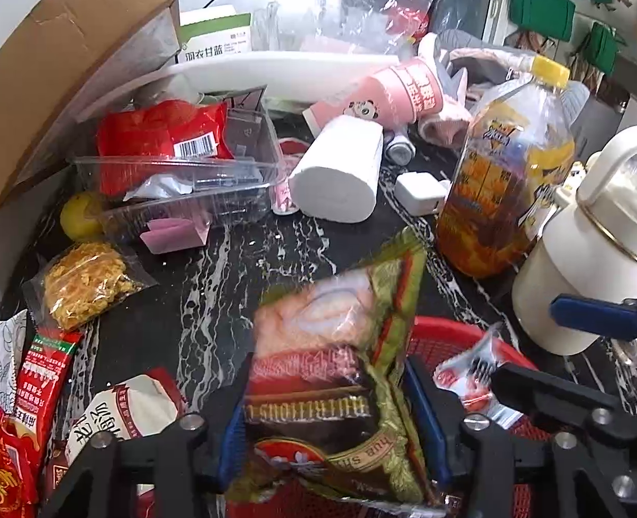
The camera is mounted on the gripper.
I'm trying to figure out how much farther back the surface at (112, 325) is than the brown-and-green foil cereal packet @ (332, 369). Any idea?
=> 14 centimeters.
Need depth of the barcode @ (196, 146) from the camera.
=> 27 centimeters.
I'd like the distance from the camera to the surface at (287, 160).
=> 36 centimeters.
From the camera's point of view, is the surface at (410, 372) or the surface at (257, 163) farther away?
=> The surface at (257, 163).
How far apart are the black white-veined marble counter @ (239, 271) and the barcode @ (196, 146) in real space, point to point?
=> 13 centimeters.
Of the surface at (140, 301) and the surface at (304, 226), which lies nearer to the camera?
=> The surface at (140, 301).
Measure the brown-and-green foil cereal packet @ (332, 369) to the surface at (140, 301), straight line.
=> 22 centimeters.
What's the camera's distance to the black white-veined marble counter @ (239, 271)?
=> 26 centimeters.
